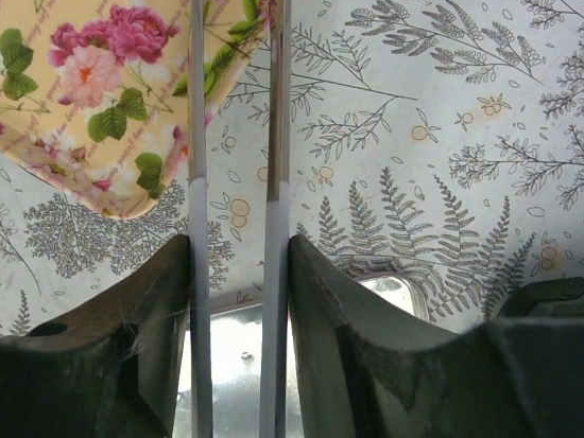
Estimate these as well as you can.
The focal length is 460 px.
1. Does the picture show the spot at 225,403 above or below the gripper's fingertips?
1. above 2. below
2.
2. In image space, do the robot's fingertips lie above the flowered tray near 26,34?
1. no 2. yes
1.
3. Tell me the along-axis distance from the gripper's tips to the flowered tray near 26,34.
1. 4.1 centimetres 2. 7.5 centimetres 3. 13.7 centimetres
3.
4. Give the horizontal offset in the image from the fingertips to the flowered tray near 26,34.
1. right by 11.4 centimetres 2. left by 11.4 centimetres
2.
